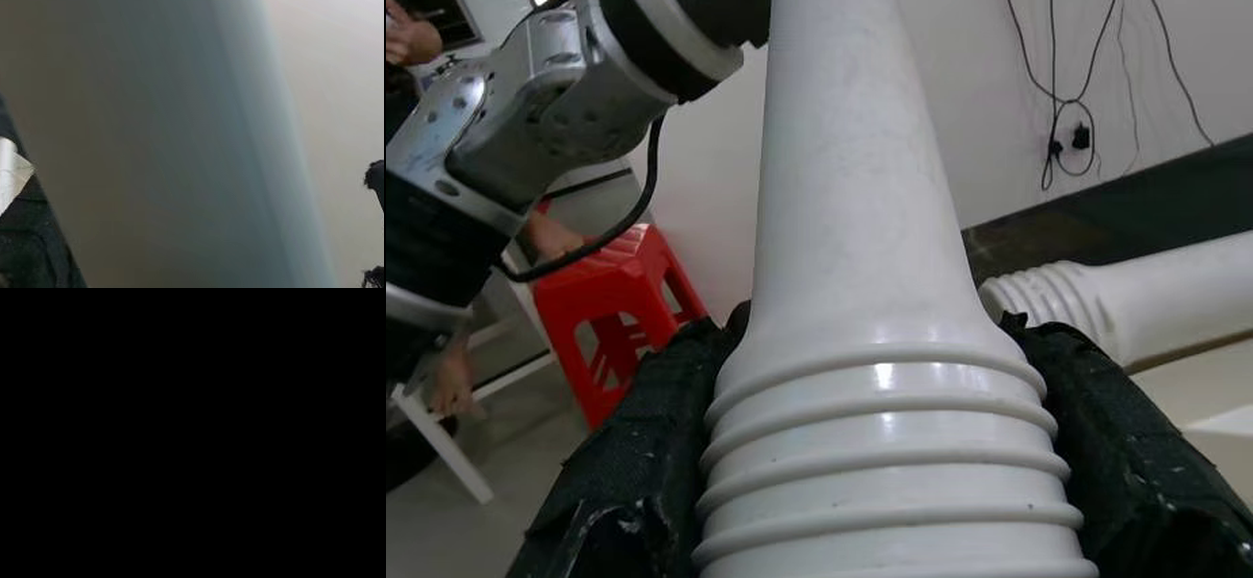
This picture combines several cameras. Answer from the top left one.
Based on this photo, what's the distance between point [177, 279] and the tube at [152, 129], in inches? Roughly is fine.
Around 1 in.

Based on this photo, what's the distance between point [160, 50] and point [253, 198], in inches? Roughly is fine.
Around 1 in.

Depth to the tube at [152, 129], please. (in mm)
Around 56 mm.

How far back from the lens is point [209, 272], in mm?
Around 63 mm.

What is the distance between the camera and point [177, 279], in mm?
Around 64 mm.

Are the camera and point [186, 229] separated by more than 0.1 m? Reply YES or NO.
NO.

